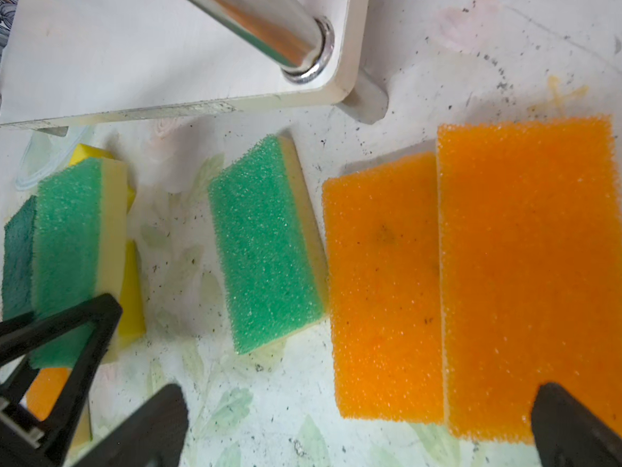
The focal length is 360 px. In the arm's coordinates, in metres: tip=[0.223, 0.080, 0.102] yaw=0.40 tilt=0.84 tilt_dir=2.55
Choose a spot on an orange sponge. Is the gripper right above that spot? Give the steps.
Orange sponge: at (534, 274)
Spot straight below the gripper: (437, 357)
Offset right in the picture ≈ 0.039 m
Offset up in the picture ≈ 0.031 m
Picture right, in the arm's axes = (cos(yaw), sin(yaw)) = (cos(0.40), sin(0.40)) = (0.921, 0.389)
Picture up, in the arm's axes = (-sin(yaw), cos(yaw)) = (-0.389, 0.921)
Move = offset right × picture right + offset up × picture up = 0.039 × (0.921, 0.389) + 0.031 × (-0.389, 0.921) = (0.024, 0.044) m
New position = tip + move = (0.223, 0.080) + (0.024, 0.044) = (0.247, 0.124) m
Distance to move = √(0.024² + 0.044²) = 0.050 m
Lined up (within 0.02 m)? 0.050 ≥ 0.02, so no
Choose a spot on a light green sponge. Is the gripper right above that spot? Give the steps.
Light green sponge: at (264, 223)
Spot straight below the gripper: (437, 357)
Offset right in the picture ≈ -0.113 m
Offset up in the picture ≈ 0.062 m
Picture right, in the arm's axes = (cos(yaw), sin(yaw)) = (cos(0.40), sin(0.40)) = (0.921, 0.389)
Picture up, in the arm's axes = (-sin(yaw), cos(yaw)) = (-0.389, 0.921)
Move = offset right × picture right + offset up × picture up = -0.113 × (0.921, 0.389) + 0.062 × (-0.389, 0.921) = (-0.128, 0.013) m
New position = tip + move = (0.223, 0.080) + (-0.128, 0.013) = (0.095, 0.093) m
Distance to move = √((-0.128)² + 0.013²) = 0.129 m
Lined up (within 0.02 m)? 0.129 ≥ 0.02, so no
